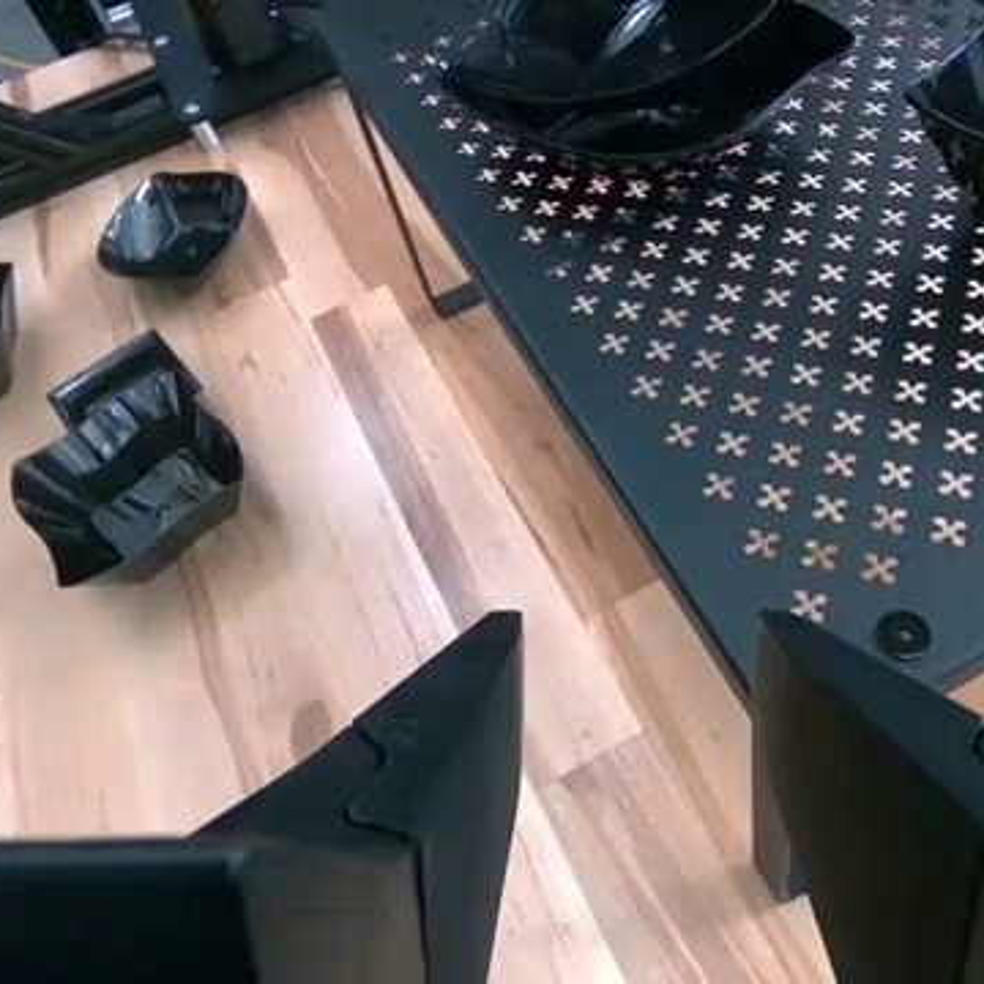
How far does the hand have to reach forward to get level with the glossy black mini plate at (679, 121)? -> 6.1 inches.
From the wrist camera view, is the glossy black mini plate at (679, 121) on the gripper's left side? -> no
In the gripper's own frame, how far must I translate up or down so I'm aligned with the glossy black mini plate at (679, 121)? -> 2.6 inches up.
